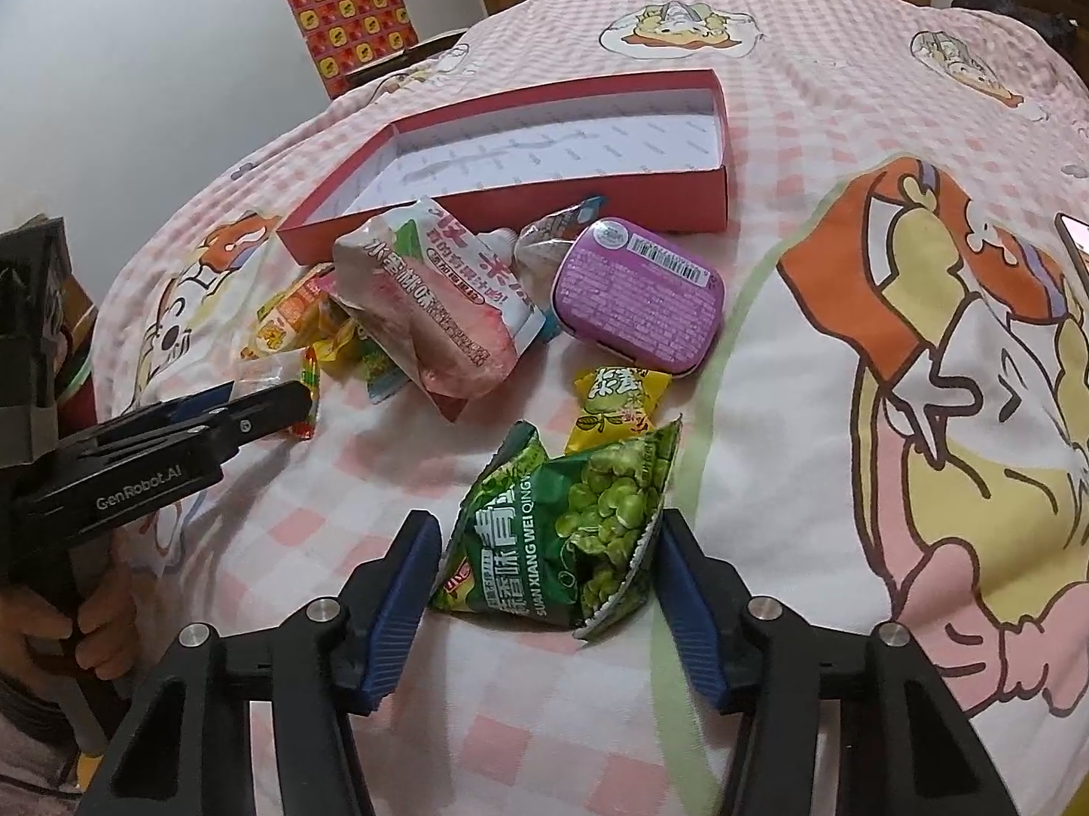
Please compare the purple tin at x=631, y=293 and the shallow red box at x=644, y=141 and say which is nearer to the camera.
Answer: The purple tin.
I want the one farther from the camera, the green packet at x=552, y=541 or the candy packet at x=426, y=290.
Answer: The candy packet.
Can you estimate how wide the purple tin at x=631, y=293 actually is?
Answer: 0.059 m.
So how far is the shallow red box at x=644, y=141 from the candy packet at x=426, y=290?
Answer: 0.202 m.
